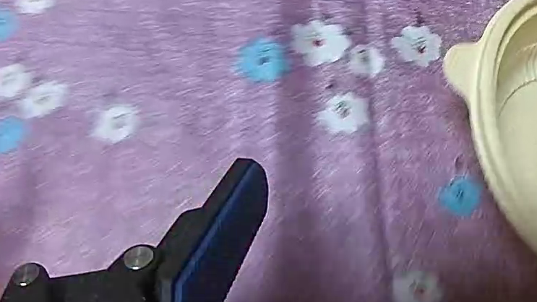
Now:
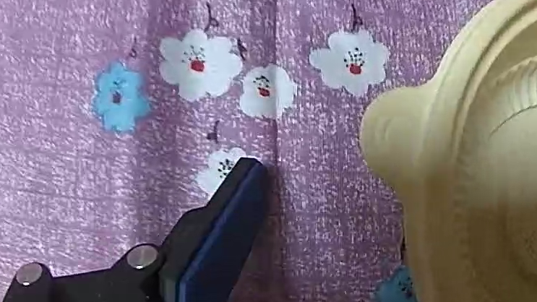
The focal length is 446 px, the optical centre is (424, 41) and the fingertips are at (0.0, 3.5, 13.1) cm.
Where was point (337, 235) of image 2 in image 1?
[414, 153]
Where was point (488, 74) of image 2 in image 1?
[507, 51]
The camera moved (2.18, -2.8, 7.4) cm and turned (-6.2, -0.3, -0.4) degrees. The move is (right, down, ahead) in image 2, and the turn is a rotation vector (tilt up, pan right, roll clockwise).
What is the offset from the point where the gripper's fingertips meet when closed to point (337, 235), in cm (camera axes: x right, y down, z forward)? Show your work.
Match in image 1: (414, 153)
Lens distortion: too large to triangulate
Estimated depth ≈ 11.8 cm
Right of the camera ≈ -2.5 cm
Down from the camera ≈ 5.6 cm
Offset = (right, down, depth) - fingertips = (-2.5, 5.6, 11.8) - (0.0, 3.5, 13.1) = (-2.5, 2.1, -1.3) cm
Between the fingers? maybe
